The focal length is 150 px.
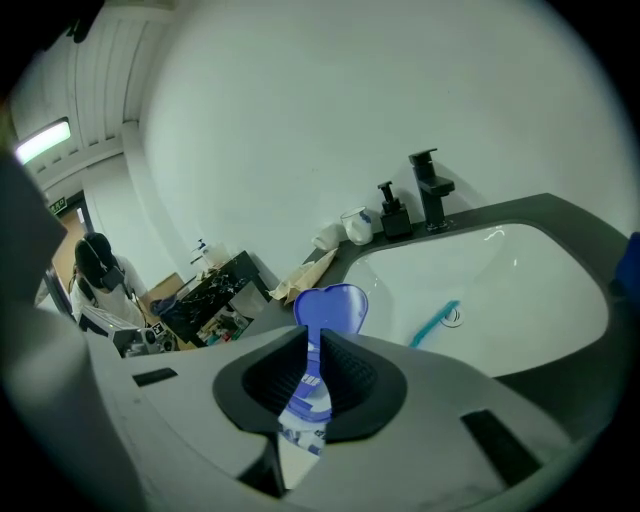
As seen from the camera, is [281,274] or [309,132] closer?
[309,132]

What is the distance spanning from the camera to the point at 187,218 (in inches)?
33.91

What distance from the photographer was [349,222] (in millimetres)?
378

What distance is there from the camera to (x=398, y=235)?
1.185ft

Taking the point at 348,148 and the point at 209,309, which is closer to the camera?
the point at 348,148

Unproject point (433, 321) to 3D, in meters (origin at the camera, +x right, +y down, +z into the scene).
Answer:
(0.246, 0.145, 0.269)

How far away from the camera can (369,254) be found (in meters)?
0.380

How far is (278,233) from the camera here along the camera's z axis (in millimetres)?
590

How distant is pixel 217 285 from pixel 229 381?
70.8cm

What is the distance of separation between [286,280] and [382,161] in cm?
38.5

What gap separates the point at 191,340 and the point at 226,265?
36.5 centimetres

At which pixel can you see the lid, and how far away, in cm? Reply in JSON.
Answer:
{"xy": [332, 307], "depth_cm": 17.4}

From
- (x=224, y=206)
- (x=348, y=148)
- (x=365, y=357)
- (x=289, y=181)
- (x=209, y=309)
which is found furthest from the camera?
(x=224, y=206)

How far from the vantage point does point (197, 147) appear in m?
0.531

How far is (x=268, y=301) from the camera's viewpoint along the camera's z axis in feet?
2.818

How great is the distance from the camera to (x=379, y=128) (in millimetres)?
293

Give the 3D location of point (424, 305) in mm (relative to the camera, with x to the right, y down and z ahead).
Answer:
(247, 120, 308)

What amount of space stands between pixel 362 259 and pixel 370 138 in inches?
12.27
